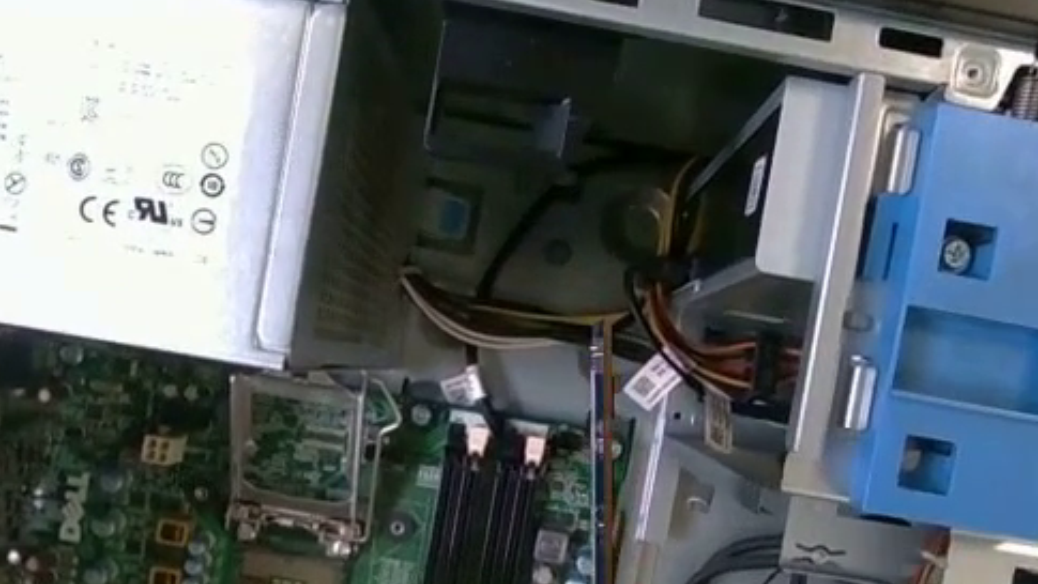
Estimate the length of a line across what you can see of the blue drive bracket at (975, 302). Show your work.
Real span ≈ 8.1 cm
Opposite edges: (932, 523), (1011, 118)
Apparent span = √((1011 - 932)² + (523 - 118)²) = 413 px
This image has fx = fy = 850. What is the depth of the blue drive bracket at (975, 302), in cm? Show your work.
Distance = focal length · real span / apparent span = 850 · 8.1 / 413 = 16.7 cm
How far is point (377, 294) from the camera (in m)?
0.262
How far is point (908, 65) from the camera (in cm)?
16.7
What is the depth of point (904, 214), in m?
0.170
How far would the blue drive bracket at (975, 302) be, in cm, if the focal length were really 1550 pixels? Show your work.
Distance = focal length · real span / apparent span = 1550 · 8.1 / 413 = 30.4 cm
